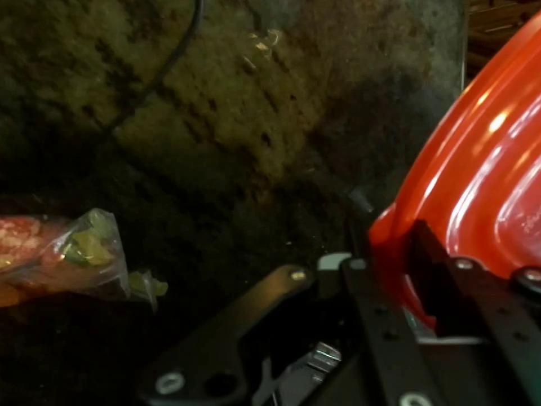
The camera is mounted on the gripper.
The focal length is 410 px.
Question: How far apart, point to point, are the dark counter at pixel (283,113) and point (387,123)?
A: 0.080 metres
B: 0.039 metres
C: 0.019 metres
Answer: A

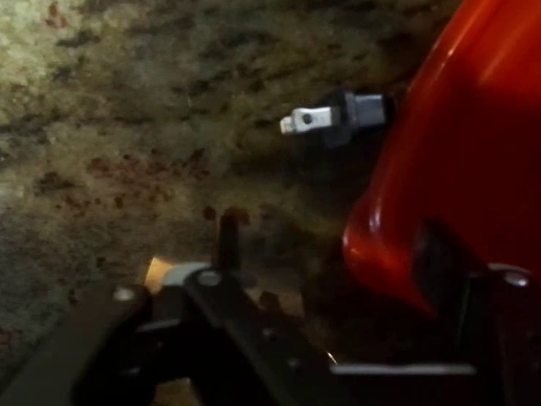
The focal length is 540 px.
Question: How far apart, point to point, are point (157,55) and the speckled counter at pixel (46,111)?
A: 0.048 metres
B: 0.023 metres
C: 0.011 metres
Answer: A

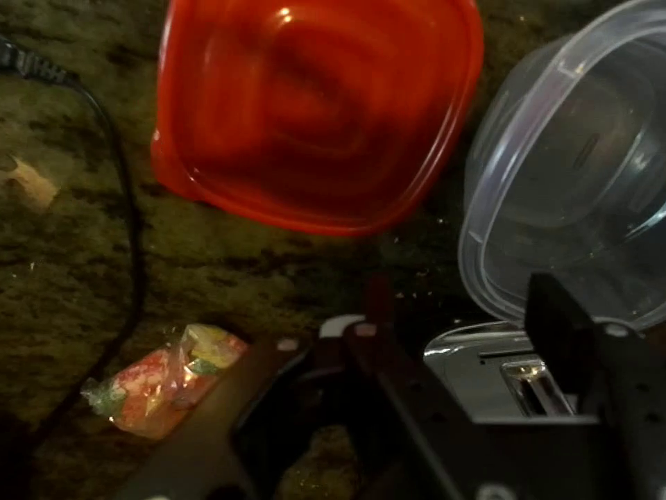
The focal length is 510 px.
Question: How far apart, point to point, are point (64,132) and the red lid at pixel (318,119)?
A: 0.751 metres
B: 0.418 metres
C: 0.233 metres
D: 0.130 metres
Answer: D

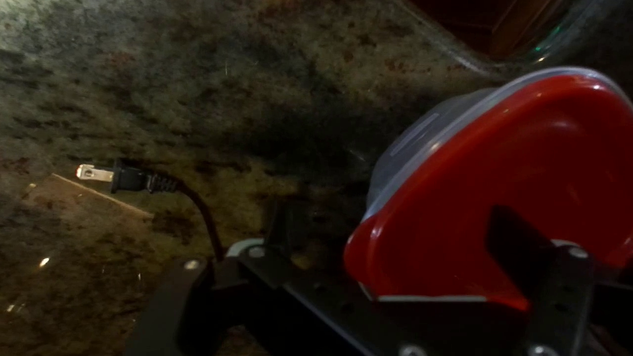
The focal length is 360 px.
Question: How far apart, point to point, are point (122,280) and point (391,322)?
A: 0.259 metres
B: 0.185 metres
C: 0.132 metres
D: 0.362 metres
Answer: A

